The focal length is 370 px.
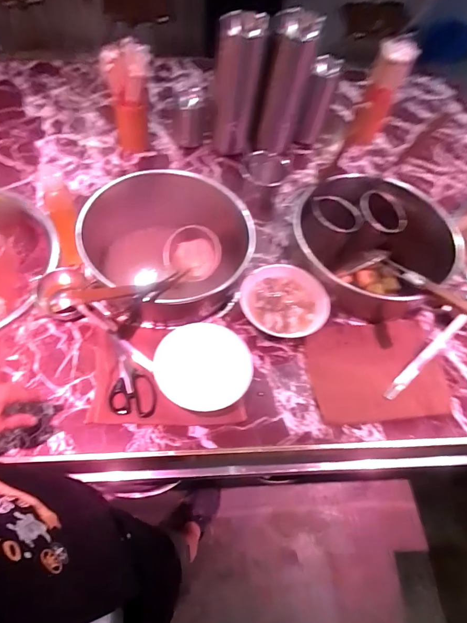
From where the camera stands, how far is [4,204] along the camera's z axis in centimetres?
91.9

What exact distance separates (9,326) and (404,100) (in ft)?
4.451

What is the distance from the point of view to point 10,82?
3.927ft

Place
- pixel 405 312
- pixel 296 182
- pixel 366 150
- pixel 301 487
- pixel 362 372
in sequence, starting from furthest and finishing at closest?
pixel 301 487, pixel 366 150, pixel 296 182, pixel 405 312, pixel 362 372

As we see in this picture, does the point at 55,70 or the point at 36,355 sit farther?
the point at 55,70

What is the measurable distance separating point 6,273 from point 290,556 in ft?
4.203

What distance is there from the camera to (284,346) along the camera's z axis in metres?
0.788

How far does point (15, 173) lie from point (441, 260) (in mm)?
1062

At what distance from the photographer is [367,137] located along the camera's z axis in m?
1.211

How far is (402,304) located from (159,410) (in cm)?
58.5

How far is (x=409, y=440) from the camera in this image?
0.724 m

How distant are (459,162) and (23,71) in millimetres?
1346

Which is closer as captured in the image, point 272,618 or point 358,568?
point 272,618

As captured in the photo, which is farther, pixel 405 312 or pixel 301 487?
pixel 301 487

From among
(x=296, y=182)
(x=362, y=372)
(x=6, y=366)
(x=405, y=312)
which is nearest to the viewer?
(x=6, y=366)

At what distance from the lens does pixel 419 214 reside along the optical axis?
94.1 centimetres

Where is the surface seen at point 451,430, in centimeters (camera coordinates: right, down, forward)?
(42.1, 24.0, 74.1)

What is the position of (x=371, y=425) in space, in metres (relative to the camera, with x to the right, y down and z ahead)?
(0.264, 0.227, 0.720)

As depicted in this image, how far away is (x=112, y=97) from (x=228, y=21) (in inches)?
16.07

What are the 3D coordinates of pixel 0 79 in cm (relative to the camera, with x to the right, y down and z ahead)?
(-71.9, -69.3, 119.4)

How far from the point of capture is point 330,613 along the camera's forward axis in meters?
1.162

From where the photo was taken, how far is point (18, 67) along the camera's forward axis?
1.225 meters

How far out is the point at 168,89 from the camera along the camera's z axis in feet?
4.080
